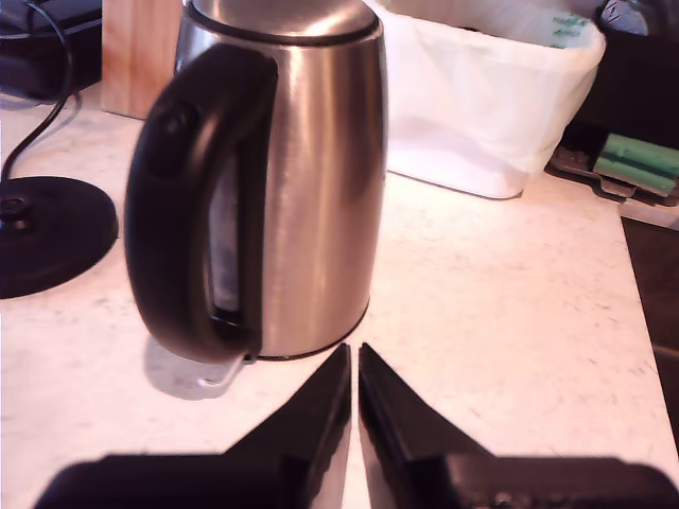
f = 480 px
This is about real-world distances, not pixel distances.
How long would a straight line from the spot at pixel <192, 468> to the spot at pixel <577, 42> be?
54.5 centimeters

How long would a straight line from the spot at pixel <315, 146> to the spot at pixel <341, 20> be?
6.1 centimeters

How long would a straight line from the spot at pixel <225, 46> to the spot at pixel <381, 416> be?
18.9 centimeters

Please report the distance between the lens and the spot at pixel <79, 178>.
50.9 centimeters

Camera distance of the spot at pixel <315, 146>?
24.9 centimeters

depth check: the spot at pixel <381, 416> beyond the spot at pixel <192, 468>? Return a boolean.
true

